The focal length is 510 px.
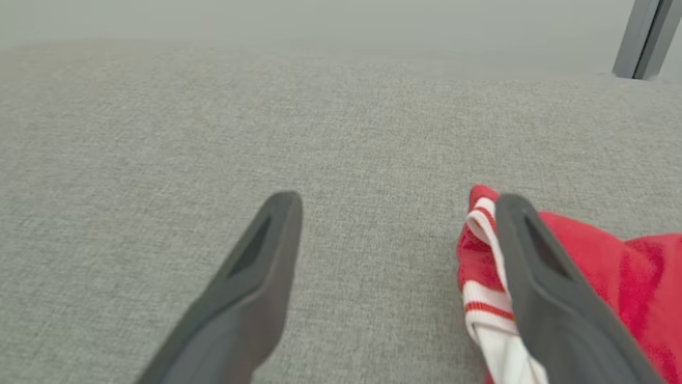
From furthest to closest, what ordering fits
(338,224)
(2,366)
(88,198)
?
(88,198)
(338,224)
(2,366)

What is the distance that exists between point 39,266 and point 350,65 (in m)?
0.235

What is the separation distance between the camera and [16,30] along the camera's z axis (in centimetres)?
84.4

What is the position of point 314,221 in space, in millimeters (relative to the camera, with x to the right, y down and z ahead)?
(-11, 13, 232)

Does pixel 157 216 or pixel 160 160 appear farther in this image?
pixel 160 160

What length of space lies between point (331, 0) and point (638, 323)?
2.004 ft

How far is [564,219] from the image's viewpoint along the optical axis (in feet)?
0.599

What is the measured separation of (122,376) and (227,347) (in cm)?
12.6

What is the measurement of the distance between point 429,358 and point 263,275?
111 mm

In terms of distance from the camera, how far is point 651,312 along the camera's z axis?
15.0 centimetres

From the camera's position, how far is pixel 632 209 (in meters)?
0.226

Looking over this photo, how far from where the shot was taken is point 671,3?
57.3 centimetres

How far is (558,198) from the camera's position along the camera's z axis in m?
0.235

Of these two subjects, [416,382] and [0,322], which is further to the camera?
[0,322]

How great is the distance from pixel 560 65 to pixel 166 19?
0.558 metres

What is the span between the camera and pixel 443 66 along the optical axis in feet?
1.218

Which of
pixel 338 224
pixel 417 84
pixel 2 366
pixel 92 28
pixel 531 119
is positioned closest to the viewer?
pixel 2 366

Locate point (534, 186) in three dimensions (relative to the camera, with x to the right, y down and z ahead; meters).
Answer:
(0.096, -0.003, 0.244)

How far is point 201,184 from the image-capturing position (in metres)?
0.259

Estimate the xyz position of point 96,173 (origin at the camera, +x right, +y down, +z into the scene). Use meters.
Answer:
(-0.121, -0.009, 0.272)

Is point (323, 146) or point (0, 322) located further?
point (323, 146)

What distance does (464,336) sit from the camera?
182 mm
